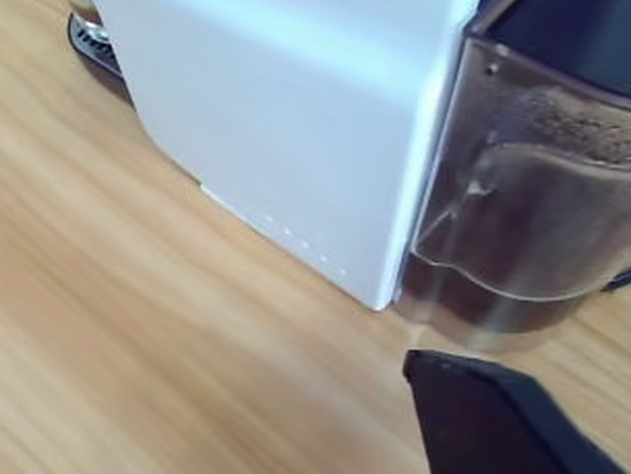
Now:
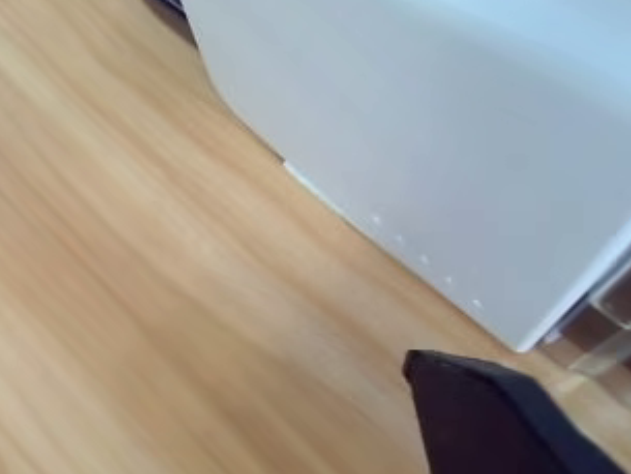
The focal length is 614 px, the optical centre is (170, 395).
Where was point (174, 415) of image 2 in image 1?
[121, 379]
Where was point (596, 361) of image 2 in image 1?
[430, 305]
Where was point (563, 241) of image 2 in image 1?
[378, 196]
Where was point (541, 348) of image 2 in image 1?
[395, 307]
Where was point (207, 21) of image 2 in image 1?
[137, 74]
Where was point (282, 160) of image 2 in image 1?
[199, 183]
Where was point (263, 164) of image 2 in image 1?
[185, 186]
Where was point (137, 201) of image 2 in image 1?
[86, 217]
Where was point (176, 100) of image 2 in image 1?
[115, 141]
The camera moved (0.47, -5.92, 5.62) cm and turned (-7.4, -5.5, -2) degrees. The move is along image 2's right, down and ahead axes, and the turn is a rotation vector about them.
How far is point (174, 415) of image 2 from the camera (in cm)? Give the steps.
Match in image 1: (121, 379)
Lens distortion: small
With the camera's turn undone = (121, 379) rotated by (7.4, 5.5, 2) degrees = (182, 298)
Disparity in y = 298 - 415 = -117 px
Pixels from centre = 298 - 395 = -97 px
Depth = (focal length * move down - pixels from centre * move ahead) / disparity = (614 * (-5.92) - (-97) * 5.62) / (-117) = (-3634.88 - (-545.14)) / (-117) = -3089.74 / (-117) = 26.4 cm
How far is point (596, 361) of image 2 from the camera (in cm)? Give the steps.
Match in image 1: (430, 305)
Lens distortion: small
With the camera's turn undone = (430, 305) rotated by (7.4, 5.5, 2) degrees = (516, 226)
Disparity in y = 226 - 361 = -135 px
Pixels from centre = 226 - 395 = -169 px
Depth = (focal length * move down - pixels from centre * move ahead) / disparity = (614 * (-5.92) - (-169) * 5.62) / (-135) = (-3634.88 - (-949.78)) / (-135) = -2685.1 / (-135) = 19.9 cm
